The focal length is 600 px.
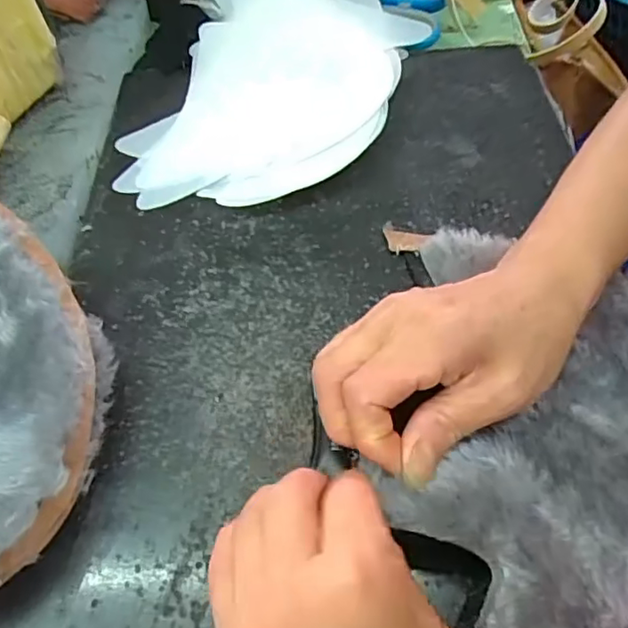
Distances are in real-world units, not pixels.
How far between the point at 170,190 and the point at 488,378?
22.8 centimetres

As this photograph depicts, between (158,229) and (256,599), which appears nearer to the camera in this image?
(256,599)

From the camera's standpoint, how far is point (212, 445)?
276 mm

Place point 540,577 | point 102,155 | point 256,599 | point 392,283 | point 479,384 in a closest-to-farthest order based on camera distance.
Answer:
point 256,599 < point 540,577 < point 479,384 < point 392,283 < point 102,155

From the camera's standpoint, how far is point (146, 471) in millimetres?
270

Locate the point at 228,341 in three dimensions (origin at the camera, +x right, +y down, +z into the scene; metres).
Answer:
(-0.045, 0.014, 0.308)

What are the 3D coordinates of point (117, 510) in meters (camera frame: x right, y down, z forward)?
(-0.087, 0.086, 0.260)

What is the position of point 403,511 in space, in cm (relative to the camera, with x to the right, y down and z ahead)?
(3.2, 7.3, 22.8)

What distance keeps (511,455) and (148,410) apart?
0.163 m

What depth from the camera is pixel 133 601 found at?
24.0 cm

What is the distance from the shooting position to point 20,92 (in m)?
0.392

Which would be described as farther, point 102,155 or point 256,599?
point 102,155

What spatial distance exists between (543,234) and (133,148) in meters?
0.263

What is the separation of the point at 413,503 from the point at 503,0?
0.468 m

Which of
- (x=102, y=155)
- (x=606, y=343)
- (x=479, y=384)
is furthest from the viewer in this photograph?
(x=102, y=155)

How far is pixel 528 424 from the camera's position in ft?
0.849

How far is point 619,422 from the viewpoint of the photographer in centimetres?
26.0

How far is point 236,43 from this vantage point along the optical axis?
447 millimetres

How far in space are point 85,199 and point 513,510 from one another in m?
0.295

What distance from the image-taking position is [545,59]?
469 mm

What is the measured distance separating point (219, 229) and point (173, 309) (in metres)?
0.061

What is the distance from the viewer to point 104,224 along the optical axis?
0.355m

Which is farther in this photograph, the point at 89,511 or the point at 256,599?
the point at 89,511
